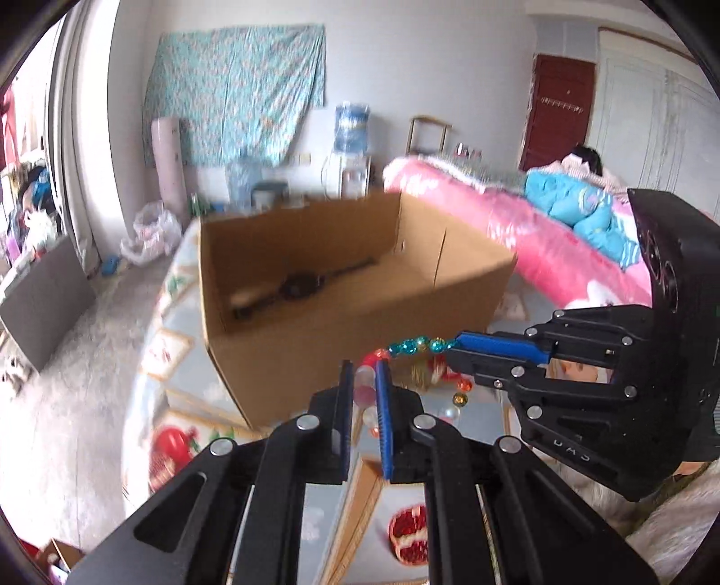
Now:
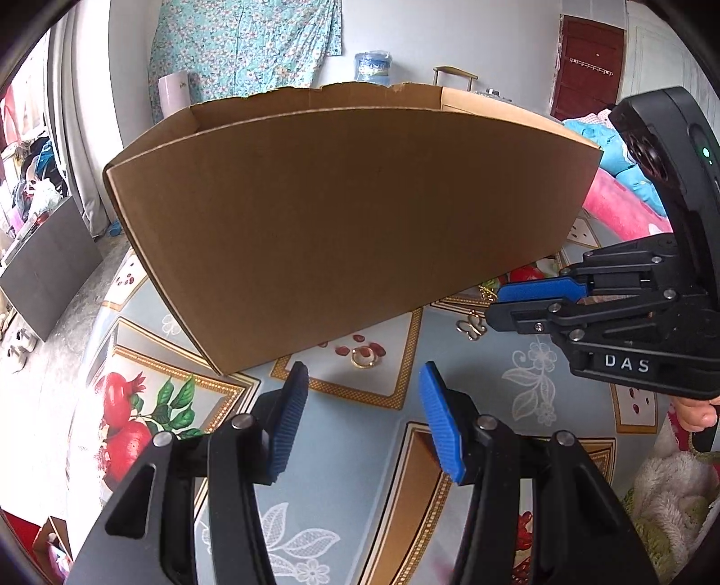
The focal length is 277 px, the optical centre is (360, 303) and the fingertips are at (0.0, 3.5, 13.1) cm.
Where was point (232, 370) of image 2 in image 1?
[258, 425]
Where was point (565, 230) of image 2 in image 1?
[491, 311]
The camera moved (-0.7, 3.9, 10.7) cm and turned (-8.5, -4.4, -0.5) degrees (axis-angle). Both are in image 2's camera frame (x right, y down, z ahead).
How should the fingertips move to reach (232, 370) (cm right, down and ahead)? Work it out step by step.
In image 1: (258, 425)
Lens distortion: too large to triangulate
Estimated depth ≈ 13.0 cm
Right of the camera ≈ -6.6 cm
Down from the camera ≈ 3.5 cm
Offset = (right, down, depth) − fingertips = (-6.6, 3.5, 13.0) − (0.0, 3.5, 13.1) = (-6.6, 0.0, -0.1) cm
Would the fingertips close on that exact spot? no
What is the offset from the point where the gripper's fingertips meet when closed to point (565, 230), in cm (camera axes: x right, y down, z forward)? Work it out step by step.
In image 1: (491, 311)
Lens distortion: too large to triangulate
Estimated depth ≈ 19.0 cm
Right of the camera ≈ 18.3 cm
Down from the camera ≈ -6.5 cm
Offset = (right, down, depth) − fingertips = (18.3, -6.5, 19.0) − (0.0, 3.5, 13.1) = (18.3, -10.0, 5.9) cm
Would the fingertips close on that exact spot? no
